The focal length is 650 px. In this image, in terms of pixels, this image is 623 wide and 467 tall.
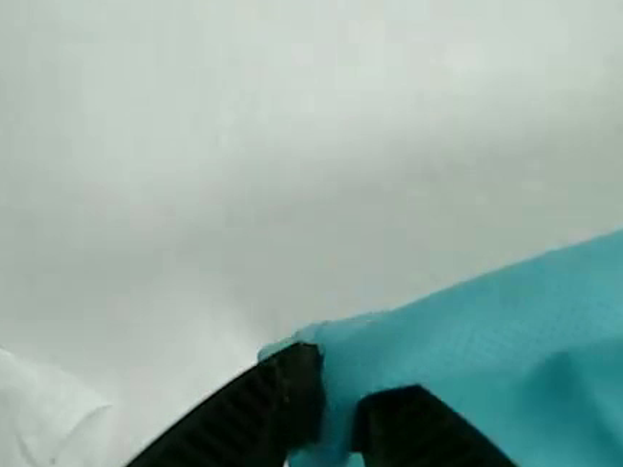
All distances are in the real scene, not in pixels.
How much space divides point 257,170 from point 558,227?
0.363ft

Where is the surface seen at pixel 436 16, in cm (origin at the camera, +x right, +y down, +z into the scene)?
(4.5, -7.8, 23.9)

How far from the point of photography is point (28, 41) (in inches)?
10.88

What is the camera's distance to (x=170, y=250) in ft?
0.82

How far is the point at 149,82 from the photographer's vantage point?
26.1 cm

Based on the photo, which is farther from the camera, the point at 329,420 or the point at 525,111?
the point at 525,111

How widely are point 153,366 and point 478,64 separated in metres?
0.16

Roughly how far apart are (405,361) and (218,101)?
16.0cm

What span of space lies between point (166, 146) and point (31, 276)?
0.07 metres

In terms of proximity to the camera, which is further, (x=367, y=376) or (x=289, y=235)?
(x=289, y=235)

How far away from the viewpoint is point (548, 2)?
0.23 metres

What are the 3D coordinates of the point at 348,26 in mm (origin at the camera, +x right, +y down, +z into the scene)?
(14, -76, 246)

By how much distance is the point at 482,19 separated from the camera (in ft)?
0.77

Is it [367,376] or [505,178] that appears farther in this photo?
[505,178]

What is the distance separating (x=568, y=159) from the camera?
0.22 metres

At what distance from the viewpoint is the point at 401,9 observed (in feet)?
0.80

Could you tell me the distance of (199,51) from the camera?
10.16 inches

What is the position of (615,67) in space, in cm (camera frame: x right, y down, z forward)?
(10.5, -5.7, 22.2)

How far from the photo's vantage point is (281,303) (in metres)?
0.24

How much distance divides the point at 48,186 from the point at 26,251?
0.03 metres

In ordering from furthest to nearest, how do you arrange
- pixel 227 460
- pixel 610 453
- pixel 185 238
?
pixel 185 238, pixel 610 453, pixel 227 460

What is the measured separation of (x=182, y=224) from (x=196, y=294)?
27mm

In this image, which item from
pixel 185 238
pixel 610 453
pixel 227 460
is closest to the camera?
pixel 227 460
